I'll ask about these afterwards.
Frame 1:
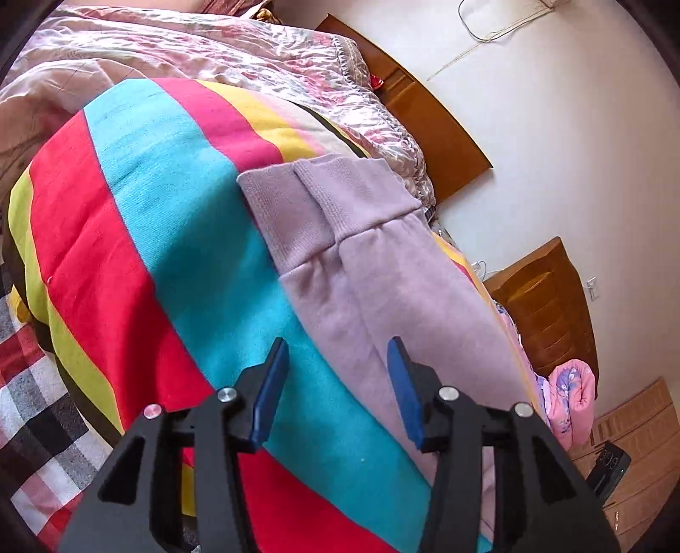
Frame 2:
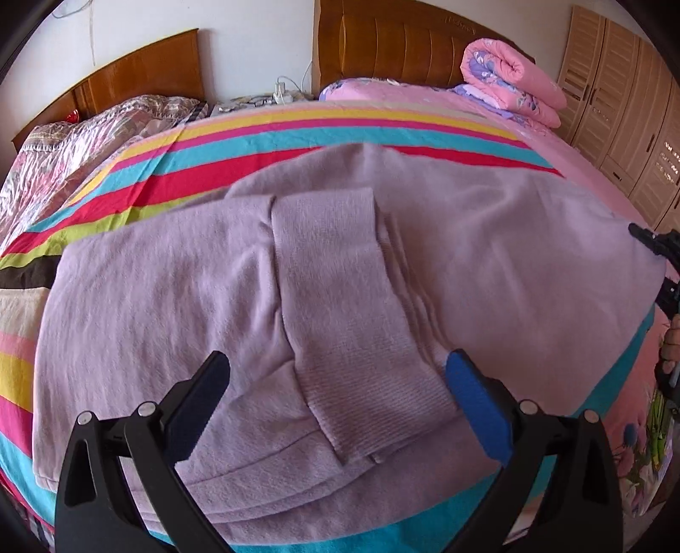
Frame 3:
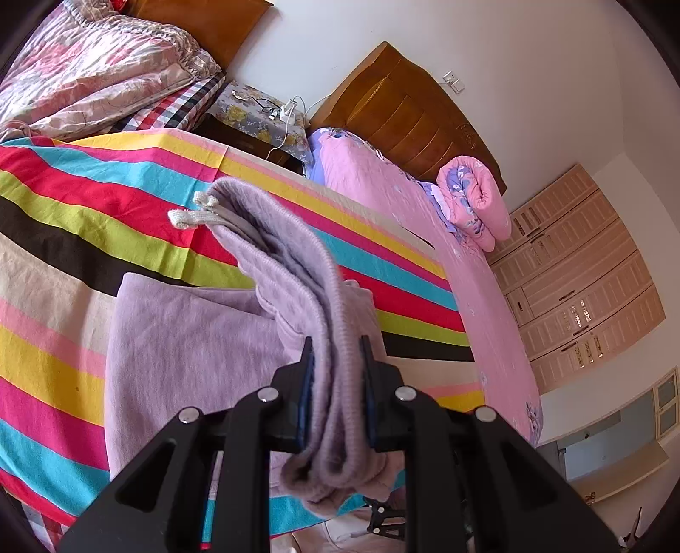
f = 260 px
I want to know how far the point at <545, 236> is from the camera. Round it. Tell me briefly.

I'd say 84 inches.

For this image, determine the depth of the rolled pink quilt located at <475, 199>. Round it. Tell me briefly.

Depth: 56 inches.

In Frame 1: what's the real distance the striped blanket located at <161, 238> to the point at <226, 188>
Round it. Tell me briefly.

Around 2 inches, point to point.

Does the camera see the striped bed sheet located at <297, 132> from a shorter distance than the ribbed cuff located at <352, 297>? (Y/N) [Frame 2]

N

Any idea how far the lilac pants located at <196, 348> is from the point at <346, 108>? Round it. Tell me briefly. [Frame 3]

Approximately 58 inches.

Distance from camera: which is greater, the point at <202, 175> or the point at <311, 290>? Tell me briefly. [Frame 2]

The point at <202, 175>, it's more distant.

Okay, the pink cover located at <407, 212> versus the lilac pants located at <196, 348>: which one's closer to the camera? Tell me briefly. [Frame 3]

Should be the lilac pants.

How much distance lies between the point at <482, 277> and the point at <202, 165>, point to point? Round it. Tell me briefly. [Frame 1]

About 72 inches apart.

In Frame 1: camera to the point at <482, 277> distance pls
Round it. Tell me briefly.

I'd say 63 inches.

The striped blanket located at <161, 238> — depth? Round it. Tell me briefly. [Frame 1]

It's roughly 4 inches from the lens.

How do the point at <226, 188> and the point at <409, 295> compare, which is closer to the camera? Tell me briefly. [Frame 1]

The point at <226, 188>.

